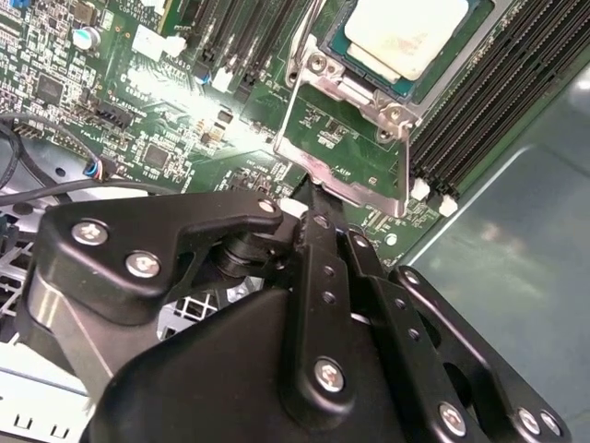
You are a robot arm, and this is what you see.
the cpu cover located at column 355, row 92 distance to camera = 177 mm
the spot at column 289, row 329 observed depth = 74 mm
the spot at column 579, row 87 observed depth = 177 mm
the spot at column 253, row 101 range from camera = 185 mm
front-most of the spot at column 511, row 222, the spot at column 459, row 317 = the spot at column 459, row 317
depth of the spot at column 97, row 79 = 178 mm
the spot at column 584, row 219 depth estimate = 147 mm
